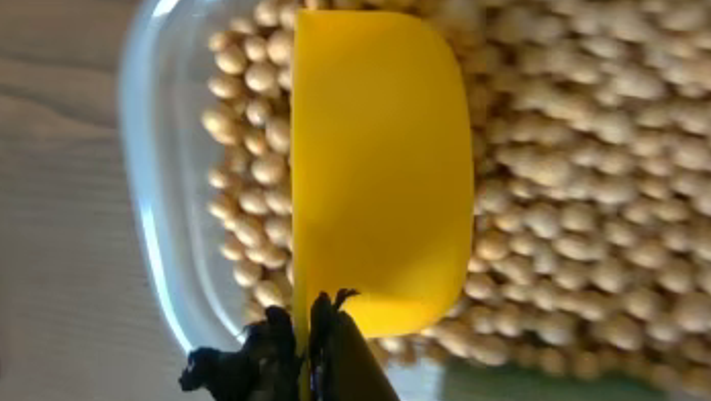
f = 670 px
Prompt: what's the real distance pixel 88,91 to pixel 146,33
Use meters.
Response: 0.110

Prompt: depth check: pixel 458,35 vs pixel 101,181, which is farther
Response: pixel 101,181

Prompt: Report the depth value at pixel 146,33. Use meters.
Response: 0.122

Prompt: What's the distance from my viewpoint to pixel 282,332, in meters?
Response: 0.094

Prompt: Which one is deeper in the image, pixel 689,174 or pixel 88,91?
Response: pixel 88,91

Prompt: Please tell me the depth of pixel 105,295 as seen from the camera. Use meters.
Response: 0.261

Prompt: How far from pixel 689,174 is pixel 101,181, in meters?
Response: 0.186

